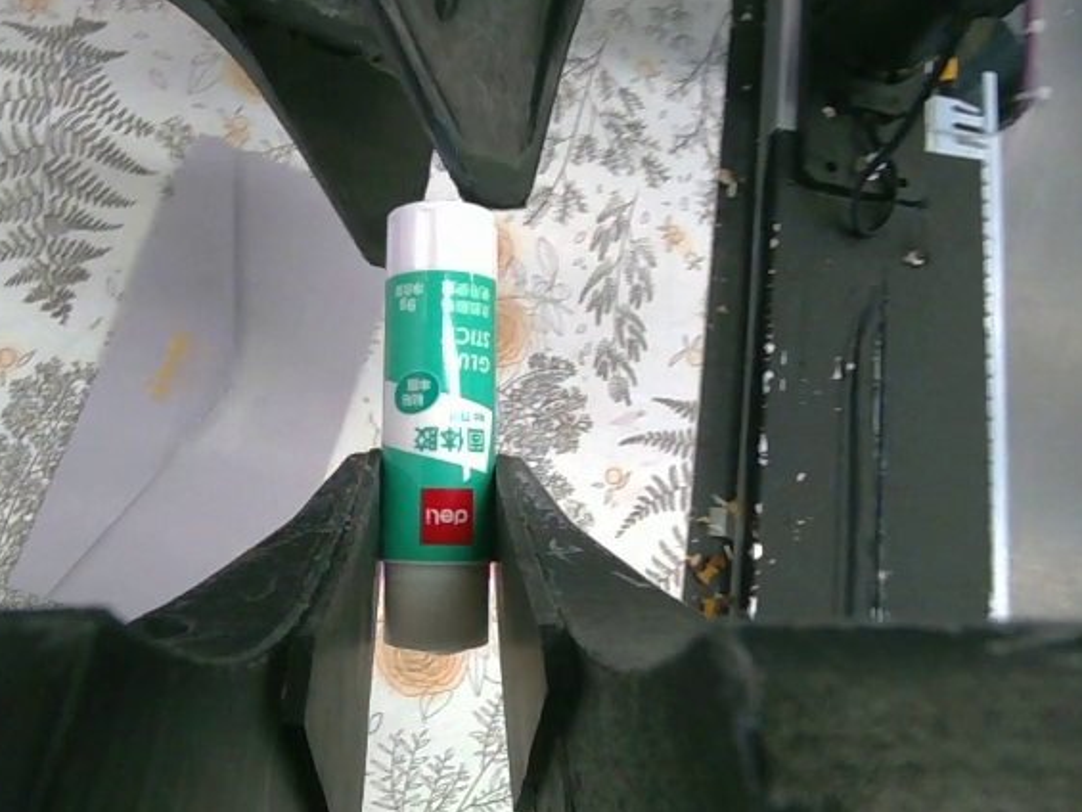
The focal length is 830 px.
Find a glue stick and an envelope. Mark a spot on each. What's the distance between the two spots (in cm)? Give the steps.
Glue stick: pixel (443, 232), depth ≈ 13.7 cm
Envelope: pixel (223, 389), depth ≈ 36.9 cm
Gap in the image plane ≈ 10.5 cm
Depth gap = 36.9 - 13.7 = 23.2 cm
Total distance = √(gap in the image plane² + depth gap²) = √(10.5² + 23.2²) = 25.5 cm
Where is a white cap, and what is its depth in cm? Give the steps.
Location: (437, 592)
Edges: (434, 652), (436, 563)
Apparent size = √((436 - 434)² + (652 - 563)²) = 89 px
Actual size ≈ 1.5 cm
Depth = focal length · actual size / apparent size = 830 · 1.5 / 89 = 14.0 cm
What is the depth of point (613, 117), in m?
0.430
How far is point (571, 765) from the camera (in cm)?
6.5
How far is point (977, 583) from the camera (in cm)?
38.9
